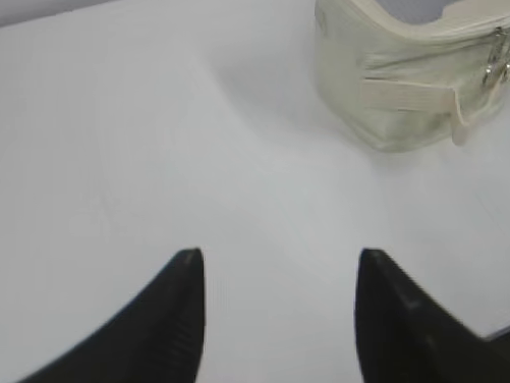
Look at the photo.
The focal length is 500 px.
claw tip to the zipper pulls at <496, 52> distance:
34.7 cm
